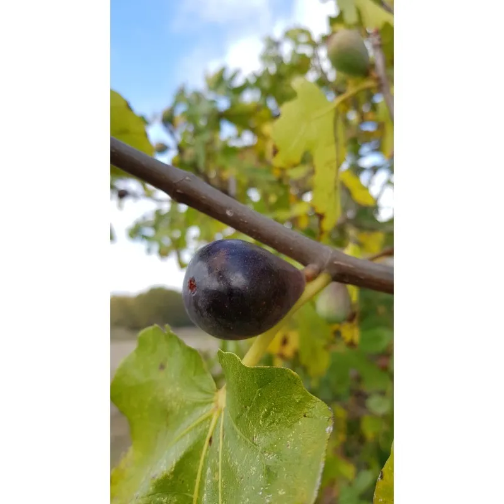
The ripe fig near (239, 290) — how wide is it in reality?
Options: 4.3 centimetres | 2.2 centimetres
4.3 centimetres
Tell me how wide the green unripe fig near (348, 53) is.
Options: 2.0 centimetres | 5.6 centimetres | 3.3 centimetres
3.3 centimetres
Give an estimate of the distance between the green unripe fig near (348, 53) and the ripe fig near (239, 290).
Options: 36.4 centimetres | 22.3 centimetres | 59.5 centimetres
22.3 centimetres
camera to the sunlit leaf near (315, 140) distance pls
Options: 102.9 centimetres | 47.5 centimetres
47.5 centimetres
distance from camera to the green unripe fig near (348, 53)?
Options: 27.7 centimetres | 79.5 centimetres | 134.6 centimetres | 46.9 centimetres
46.9 centimetres
